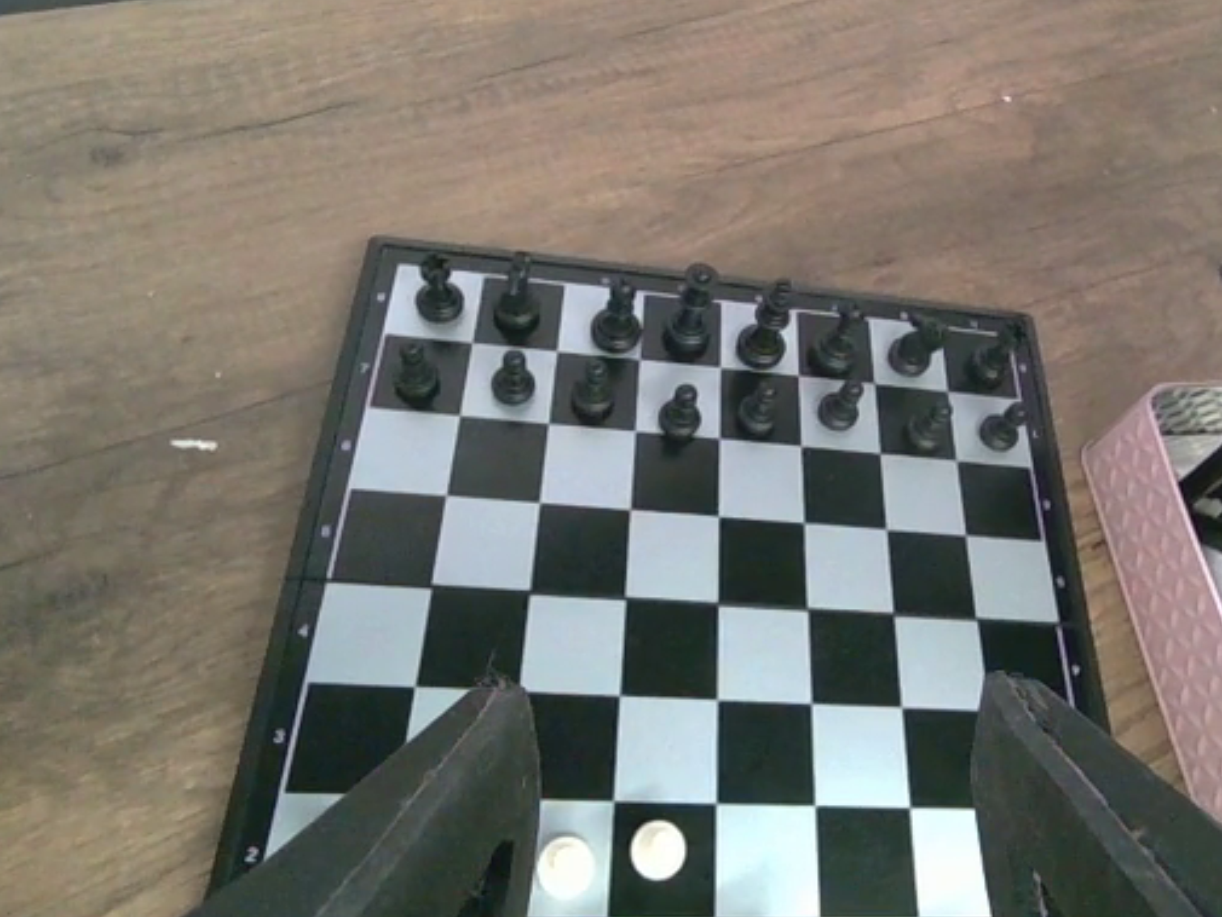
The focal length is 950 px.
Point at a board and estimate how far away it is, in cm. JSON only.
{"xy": [751, 630], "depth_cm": 32.3}
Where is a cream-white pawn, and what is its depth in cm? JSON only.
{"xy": [567, 864], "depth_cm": 27.4}
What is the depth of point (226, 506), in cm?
32.4
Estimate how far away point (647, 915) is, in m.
0.273
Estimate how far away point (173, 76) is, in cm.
41.3
